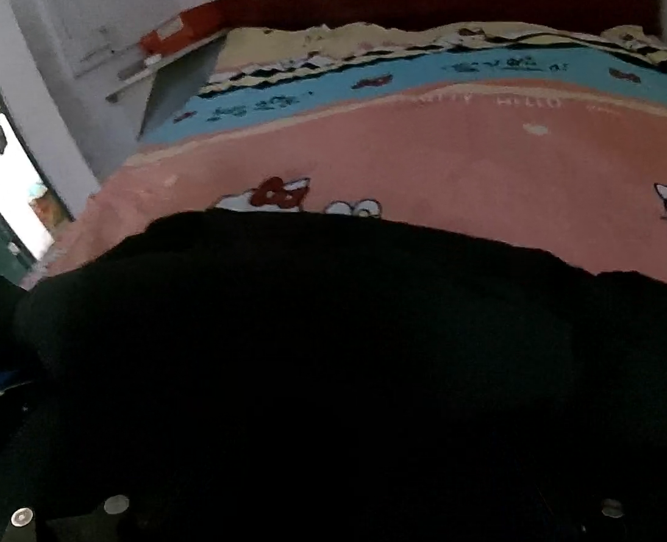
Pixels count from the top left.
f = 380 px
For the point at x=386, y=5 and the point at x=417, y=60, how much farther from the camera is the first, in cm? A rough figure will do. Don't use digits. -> twenty-three centimetres
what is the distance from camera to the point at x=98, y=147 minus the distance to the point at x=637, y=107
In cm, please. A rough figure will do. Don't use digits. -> fifty-five centimetres
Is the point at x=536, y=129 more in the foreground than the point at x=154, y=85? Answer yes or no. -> yes
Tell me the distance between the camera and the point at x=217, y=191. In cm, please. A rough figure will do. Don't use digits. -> forty-eight centimetres
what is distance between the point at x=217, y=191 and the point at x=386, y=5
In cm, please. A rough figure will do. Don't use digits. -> ninety-two centimetres
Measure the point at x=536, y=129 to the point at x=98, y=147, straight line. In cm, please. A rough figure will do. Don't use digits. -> one hundred nineteen centimetres
